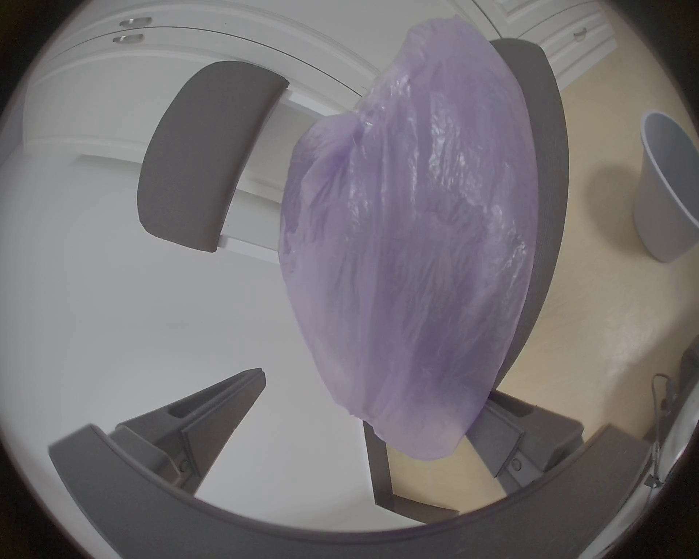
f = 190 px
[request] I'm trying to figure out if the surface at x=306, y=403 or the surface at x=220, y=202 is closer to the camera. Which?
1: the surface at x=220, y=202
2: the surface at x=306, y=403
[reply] 1
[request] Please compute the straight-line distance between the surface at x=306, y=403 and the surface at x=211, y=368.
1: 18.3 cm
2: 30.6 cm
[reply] 2
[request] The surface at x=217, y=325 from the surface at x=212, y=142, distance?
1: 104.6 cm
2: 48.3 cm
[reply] 2
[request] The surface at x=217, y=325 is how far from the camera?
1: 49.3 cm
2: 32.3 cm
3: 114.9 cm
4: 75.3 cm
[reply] 1
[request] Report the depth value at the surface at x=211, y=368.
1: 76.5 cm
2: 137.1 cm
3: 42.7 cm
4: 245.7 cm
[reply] 3
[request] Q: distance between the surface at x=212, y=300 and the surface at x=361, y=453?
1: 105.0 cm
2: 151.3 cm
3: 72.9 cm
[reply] 3
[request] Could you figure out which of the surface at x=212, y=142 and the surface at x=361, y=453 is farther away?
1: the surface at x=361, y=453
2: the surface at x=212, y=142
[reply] 1
